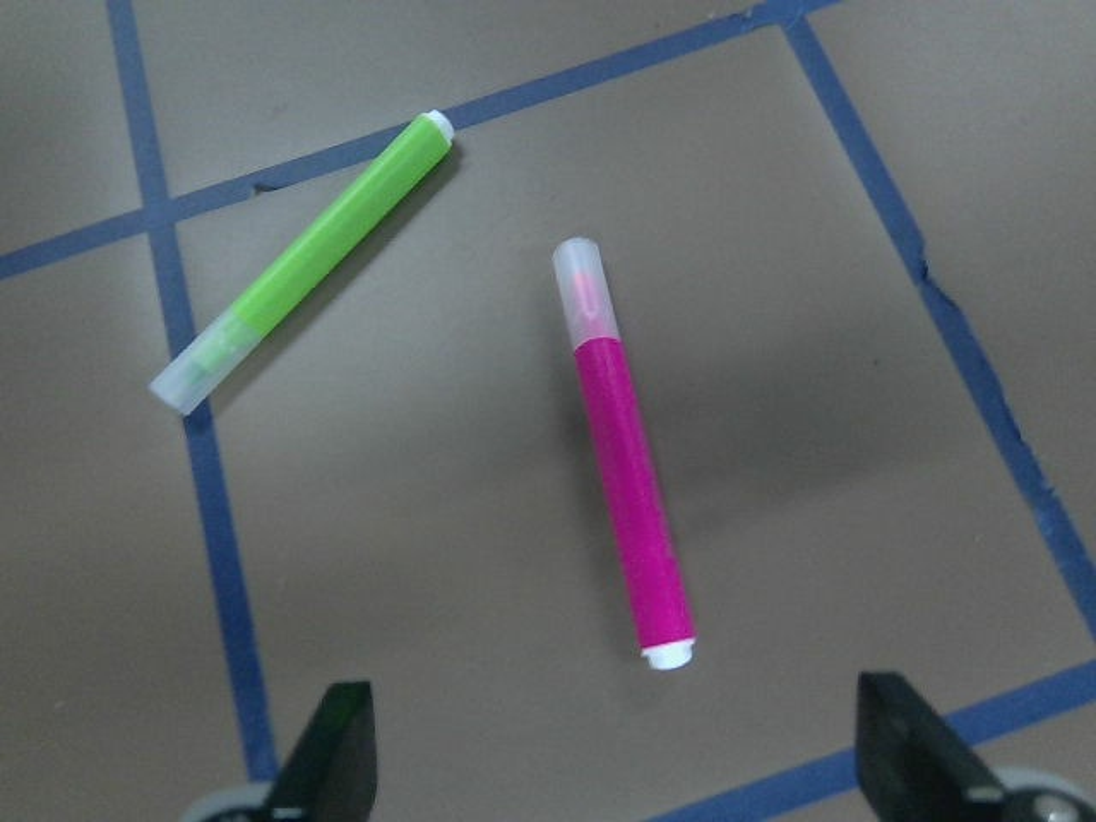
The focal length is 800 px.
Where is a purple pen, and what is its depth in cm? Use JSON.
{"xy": [656, 591], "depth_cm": 22.5}
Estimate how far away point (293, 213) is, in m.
0.28
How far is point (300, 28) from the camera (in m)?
0.30
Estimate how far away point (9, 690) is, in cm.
24.2
